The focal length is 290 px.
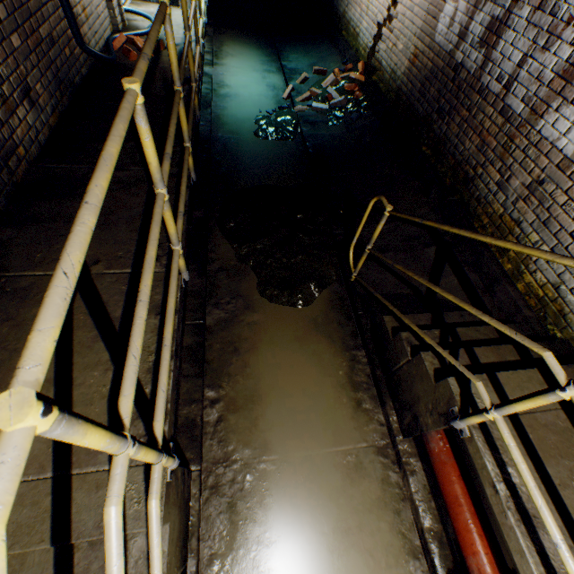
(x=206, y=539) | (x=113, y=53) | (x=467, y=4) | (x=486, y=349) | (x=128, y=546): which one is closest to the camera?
(x=128, y=546)

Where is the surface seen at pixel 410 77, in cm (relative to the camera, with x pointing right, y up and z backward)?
(192, 326, -446)

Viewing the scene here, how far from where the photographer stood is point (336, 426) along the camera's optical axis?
2.62 meters

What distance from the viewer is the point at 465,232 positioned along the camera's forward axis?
1717 mm

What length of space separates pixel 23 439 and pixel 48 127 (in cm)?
363

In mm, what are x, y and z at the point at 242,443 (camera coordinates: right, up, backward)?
(-379, -1336, -2449)

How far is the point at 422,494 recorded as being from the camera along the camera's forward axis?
2293mm

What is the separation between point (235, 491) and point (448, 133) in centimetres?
463

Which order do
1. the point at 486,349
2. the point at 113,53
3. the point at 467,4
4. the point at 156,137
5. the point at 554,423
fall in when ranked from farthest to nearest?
the point at 113,53 > the point at 467,4 > the point at 156,137 > the point at 486,349 > the point at 554,423

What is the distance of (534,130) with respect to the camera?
8.77 feet

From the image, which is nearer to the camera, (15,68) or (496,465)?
(496,465)

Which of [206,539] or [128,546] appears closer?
[128,546]

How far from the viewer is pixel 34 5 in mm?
2732

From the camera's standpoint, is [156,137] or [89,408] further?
[156,137]

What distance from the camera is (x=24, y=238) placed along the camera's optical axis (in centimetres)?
217

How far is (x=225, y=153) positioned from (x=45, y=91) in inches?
94.7

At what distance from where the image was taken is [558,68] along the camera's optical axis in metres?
2.45

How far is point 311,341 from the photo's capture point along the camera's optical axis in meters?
3.07

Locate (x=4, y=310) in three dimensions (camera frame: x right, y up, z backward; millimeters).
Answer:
(-1804, -152, -1836)

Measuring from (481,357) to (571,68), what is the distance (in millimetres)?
2481

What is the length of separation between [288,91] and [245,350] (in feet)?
19.1

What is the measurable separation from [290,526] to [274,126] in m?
5.89

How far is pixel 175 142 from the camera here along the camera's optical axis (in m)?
3.12
